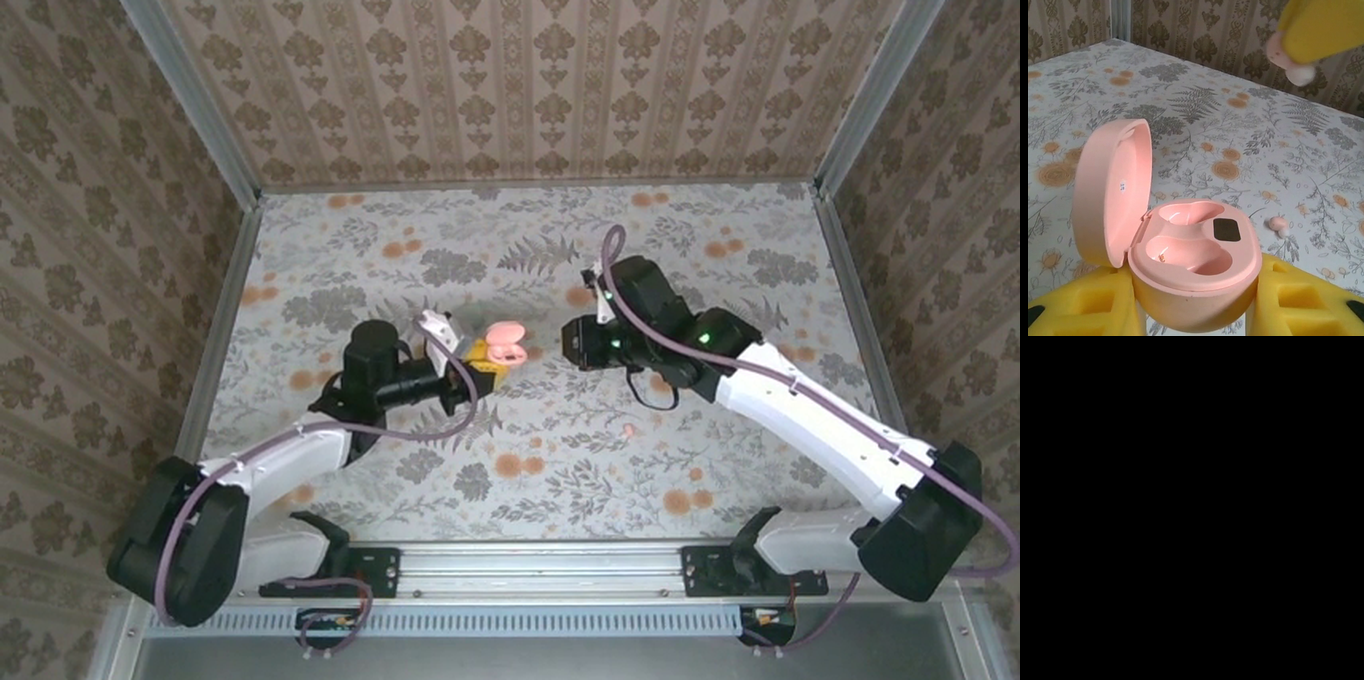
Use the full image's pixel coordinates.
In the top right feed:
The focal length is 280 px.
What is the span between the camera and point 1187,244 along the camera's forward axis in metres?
0.088

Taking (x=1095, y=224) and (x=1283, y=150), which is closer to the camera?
(x=1095, y=224)

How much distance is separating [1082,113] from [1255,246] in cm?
42.9

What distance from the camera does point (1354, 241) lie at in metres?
0.334

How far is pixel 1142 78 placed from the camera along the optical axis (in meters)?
0.584

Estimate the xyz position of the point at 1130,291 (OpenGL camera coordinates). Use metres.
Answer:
(-0.016, -0.031, -0.068)

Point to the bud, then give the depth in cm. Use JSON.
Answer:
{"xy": [1289, 61], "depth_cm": 12.8}

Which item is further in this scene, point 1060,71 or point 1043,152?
point 1060,71

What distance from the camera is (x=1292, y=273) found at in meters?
0.076

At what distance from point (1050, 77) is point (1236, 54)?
43.8cm

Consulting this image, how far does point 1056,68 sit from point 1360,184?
58.8 centimetres

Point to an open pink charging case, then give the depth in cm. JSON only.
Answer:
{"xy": [1198, 259], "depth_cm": 8.5}

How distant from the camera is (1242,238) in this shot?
89 millimetres

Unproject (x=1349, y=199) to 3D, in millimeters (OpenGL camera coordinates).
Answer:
(212, -44, -390)

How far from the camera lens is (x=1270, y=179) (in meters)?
0.397

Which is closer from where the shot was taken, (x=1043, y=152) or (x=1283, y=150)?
(x=1043, y=152)

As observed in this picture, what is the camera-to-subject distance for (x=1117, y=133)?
0.072 meters

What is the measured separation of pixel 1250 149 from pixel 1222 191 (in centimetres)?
11.5

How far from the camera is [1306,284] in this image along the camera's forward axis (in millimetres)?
70
